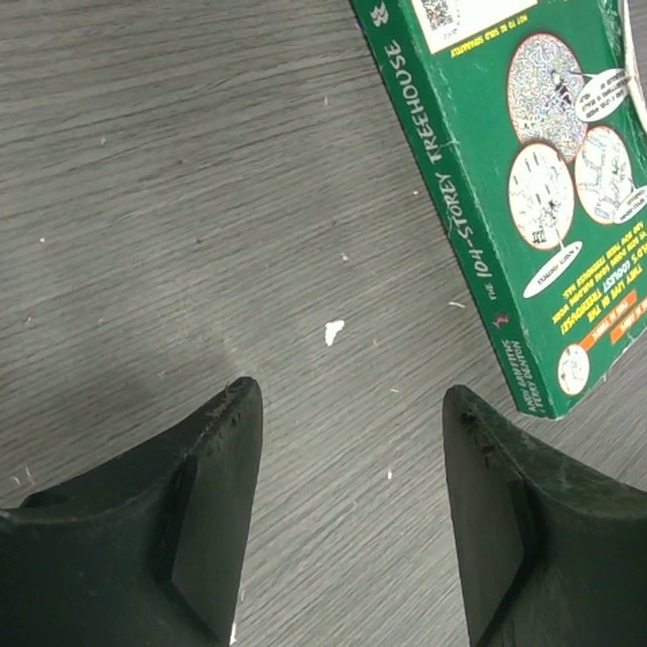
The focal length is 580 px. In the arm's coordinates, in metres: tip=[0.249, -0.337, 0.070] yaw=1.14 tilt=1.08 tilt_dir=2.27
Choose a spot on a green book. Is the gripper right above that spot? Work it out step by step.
Green book: pixel (508, 73)
Going straight down, the gripper lands at: (251, 387)
Gap right in the image ≈ 0.094 m
Gap up in the image ≈ 0.121 m
Image right, in the arm's axes = (cos(yaw), sin(yaw)) = (cos(1.14), sin(1.14)) = (0.418, 0.909)
Image up, in the arm's axes = (-sin(yaw), cos(yaw)) = (-0.909, 0.418)
Move = gap right * image right + gap up * image up = 0.094 * (0.418, 0.909) + 0.121 * (-0.909, 0.418) = (-0.071, 0.136) m
Goal = tip + move = (0.249, -0.337) + (-0.071, 0.136) = (0.178, -0.201) m
Distance to move = sqrt((-0.071)^2 + 0.136^2) = 0.153 m
Lined up (within 0.02 m)? 0.153 >= 0.02, so no
